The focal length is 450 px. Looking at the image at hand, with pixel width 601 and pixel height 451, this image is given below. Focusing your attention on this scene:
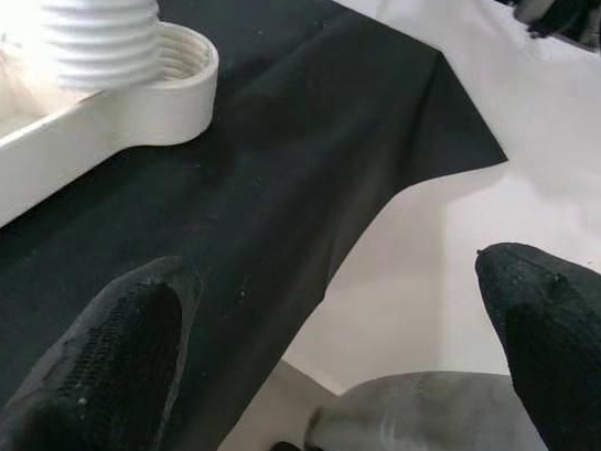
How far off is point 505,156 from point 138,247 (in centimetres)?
34.7

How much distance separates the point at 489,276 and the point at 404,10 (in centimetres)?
37.0

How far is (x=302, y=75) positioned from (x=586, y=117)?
0.236m

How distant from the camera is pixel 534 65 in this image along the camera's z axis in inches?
14.18

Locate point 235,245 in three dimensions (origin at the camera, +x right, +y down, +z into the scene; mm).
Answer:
(-34, 11, 240)

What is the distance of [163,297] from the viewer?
0.082 metres

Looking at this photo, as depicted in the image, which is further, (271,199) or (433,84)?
(433,84)

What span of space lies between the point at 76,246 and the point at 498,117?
0.359m

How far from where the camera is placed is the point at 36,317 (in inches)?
7.45

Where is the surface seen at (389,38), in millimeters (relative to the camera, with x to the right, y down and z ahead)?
(88, -184, 434)

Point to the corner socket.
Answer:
[168,78]

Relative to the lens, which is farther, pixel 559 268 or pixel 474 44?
pixel 474 44

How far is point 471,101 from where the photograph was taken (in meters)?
0.406

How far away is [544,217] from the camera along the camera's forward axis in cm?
44.0

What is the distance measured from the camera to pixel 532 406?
0.077 meters

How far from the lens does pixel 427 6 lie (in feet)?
1.262

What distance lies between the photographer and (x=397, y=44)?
42.8cm

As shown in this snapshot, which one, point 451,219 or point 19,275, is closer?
point 19,275
